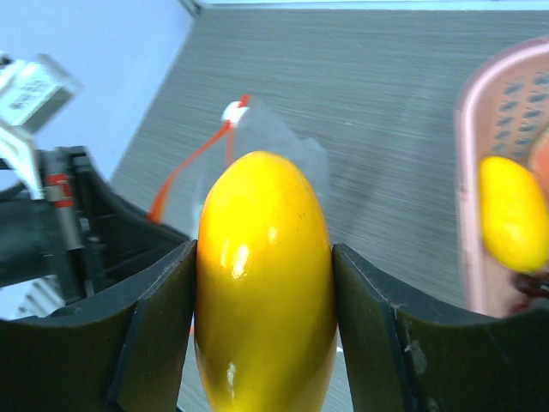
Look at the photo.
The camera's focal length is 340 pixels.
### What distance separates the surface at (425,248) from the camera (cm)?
41 cm

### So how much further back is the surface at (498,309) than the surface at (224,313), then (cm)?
24 cm

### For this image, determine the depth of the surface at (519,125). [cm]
33 cm

